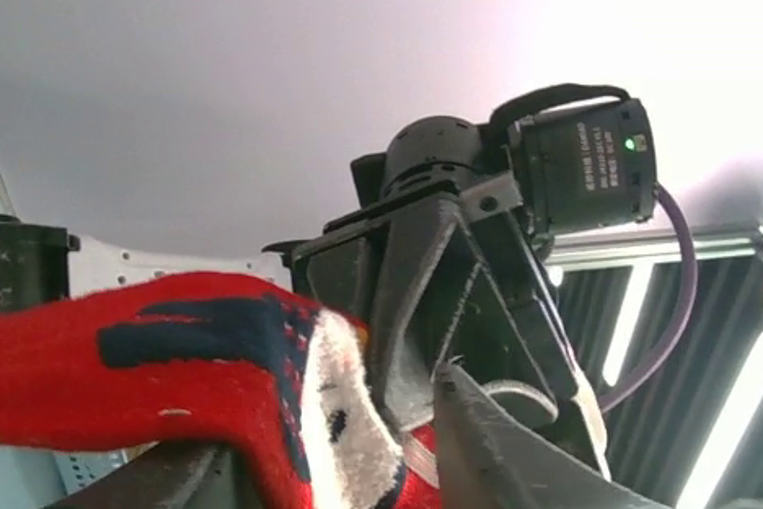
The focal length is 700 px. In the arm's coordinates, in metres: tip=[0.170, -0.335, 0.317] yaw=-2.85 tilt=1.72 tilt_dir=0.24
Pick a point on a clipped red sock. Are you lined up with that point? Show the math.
Clipped red sock: at (201, 354)
Where the gripper would land if lowered vertically: (309, 381)
Offset right in the image ≈ 0.006 m (as if seen from straight overhead; perspective puts the point's pixel left of the landing spot)
Offset up in the image ≈ -0.025 m (as if seen from straight overhead; perspective puts the point's pixel above the landing spot)
Image right, in the arm's axes = (cos(yaw), sin(yaw)) = (cos(-2.85), sin(-2.85)) = (-0.958, -0.287)
Image up, in the arm's axes = (-sin(yaw), cos(yaw)) = (0.287, -0.958)
Move = offset right × image right + offset up × image up = 0.006 × (-0.958, -0.287) + (-0.025) × (0.287, -0.958) = (-0.013, 0.022) m
New position = tip + move = (0.170, -0.335) + (-0.013, 0.022) = (0.157, -0.313) m
Length of the move = √((-0.013)² + 0.022²) = 0.026 m
Lined up (within 0.02 m)? 0.026 ≥ 0.02, so no
